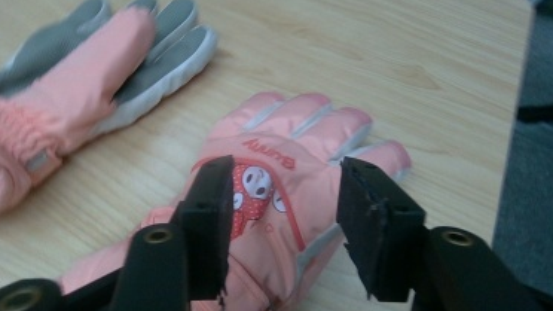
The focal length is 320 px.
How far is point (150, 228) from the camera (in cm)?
7.1
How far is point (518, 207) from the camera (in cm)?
91.0
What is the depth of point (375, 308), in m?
0.18
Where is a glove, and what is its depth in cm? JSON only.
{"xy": [94, 69], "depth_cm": 19.4}
